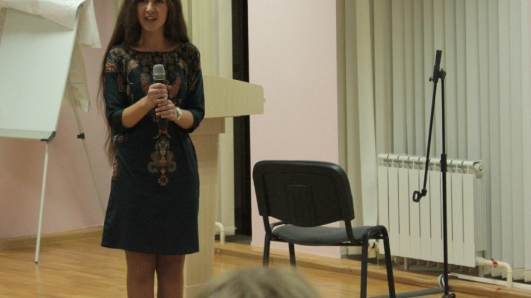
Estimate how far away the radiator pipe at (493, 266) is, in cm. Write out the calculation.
Edges: (476, 256), (512, 280)
Real size ≈ 24.3 cm
Size in the image = √((512 - 476)² + (280 - 256)²) = 43 px
Focal length ≈ 1700 px
Distance = focal length · real size / size in the image = 1700 · 24.3 / 43 = 960.7 cm
